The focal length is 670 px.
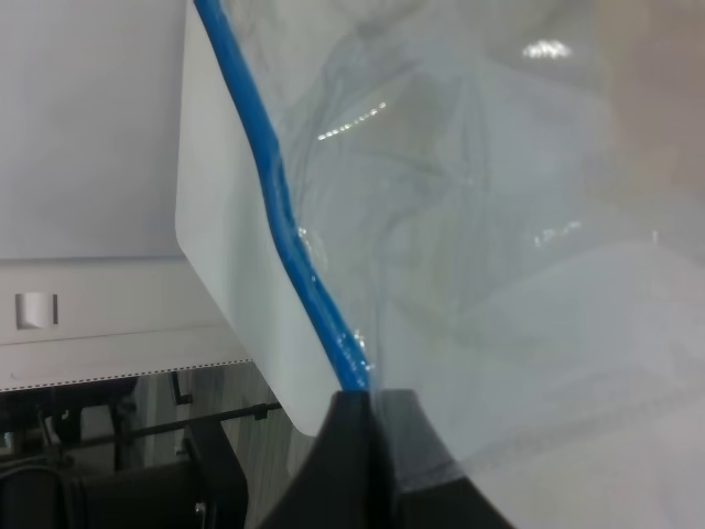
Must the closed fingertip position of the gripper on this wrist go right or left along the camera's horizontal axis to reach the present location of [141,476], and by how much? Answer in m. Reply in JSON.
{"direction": "left", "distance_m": 0.155}

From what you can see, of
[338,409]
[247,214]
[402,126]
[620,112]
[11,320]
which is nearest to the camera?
[338,409]

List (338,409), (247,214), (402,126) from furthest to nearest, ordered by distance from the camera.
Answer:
(247,214) > (402,126) > (338,409)

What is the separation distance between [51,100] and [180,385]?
2.63 meters

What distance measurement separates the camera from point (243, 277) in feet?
1.90

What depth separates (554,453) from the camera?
28.3cm

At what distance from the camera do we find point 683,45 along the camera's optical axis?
22.5cm

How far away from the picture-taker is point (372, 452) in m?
0.10

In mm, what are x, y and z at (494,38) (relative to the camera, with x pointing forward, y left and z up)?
(302, -62, 102)

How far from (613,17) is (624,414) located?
14.8cm

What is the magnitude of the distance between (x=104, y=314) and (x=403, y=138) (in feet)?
3.26

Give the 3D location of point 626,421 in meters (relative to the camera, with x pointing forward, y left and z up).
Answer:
(0.256, -0.102, -0.059)

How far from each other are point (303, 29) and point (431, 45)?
0.412 feet

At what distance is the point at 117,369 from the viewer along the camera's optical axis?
1293 millimetres

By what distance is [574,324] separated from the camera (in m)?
0.27

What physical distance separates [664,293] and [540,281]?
0.06 metres

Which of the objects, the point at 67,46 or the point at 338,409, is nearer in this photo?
the point at 338,409

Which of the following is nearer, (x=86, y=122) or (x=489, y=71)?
(x=489, y=71)

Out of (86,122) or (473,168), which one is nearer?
(473,168)

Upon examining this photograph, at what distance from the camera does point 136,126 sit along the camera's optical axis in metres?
0.74

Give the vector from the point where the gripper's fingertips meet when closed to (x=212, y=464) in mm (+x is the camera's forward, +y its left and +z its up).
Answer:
(389, 110, -120)

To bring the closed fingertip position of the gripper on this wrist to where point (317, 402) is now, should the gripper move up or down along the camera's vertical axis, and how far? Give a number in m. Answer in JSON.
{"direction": "down", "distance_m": 0.068}

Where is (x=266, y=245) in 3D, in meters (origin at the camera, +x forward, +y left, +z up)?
(0.535, 0.071, 0.016)

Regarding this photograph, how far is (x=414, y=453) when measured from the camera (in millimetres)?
94

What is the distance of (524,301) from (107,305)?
1047 mm

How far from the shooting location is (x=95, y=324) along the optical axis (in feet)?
4.01

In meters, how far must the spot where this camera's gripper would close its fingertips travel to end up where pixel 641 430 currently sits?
0.17
